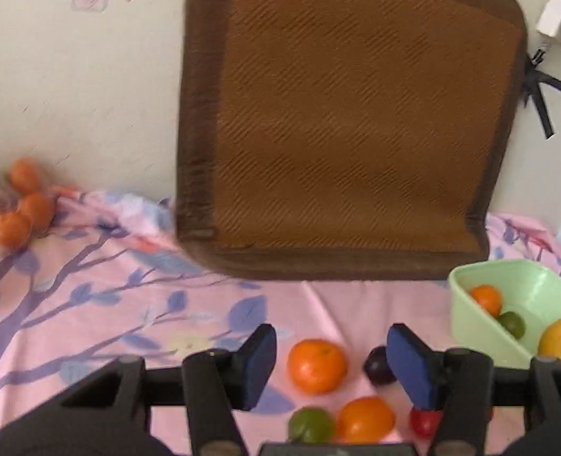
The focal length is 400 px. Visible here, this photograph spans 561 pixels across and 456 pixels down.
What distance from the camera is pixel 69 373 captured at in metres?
0.216

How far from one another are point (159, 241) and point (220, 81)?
16.0 cm

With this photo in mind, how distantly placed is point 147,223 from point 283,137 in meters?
0.158

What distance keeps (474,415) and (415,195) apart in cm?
41.6

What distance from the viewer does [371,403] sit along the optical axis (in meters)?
0.216

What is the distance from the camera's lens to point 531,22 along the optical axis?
0.374m

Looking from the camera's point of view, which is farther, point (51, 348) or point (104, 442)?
point (51, 348)

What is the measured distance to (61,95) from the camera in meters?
0.330

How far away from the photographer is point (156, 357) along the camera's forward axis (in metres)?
0.249

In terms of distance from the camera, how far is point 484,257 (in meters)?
0.469

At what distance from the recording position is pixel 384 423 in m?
0.208

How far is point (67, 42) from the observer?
0.305 m

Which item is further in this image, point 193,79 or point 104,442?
point 193,79

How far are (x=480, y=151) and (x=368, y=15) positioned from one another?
221mm

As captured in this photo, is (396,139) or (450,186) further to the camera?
(450,186)

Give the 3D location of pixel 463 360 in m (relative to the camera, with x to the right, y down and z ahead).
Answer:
(0.047, 0.035, 0.091)

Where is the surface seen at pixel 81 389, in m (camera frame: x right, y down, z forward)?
(-0.048, 0.037, 0.080)

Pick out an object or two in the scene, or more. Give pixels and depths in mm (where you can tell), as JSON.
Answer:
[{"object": "dark plum", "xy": [380, 365]}, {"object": "pale green tray", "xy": [480, 327], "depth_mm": 282}, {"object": "pink bedsheet", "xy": [62, 301], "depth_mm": 271}, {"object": "green fruit", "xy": [310, 424], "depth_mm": 199}, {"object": "brown woven cushion", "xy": [344, 108], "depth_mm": 386}, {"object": "small orange fruit", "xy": [486, 298]}]
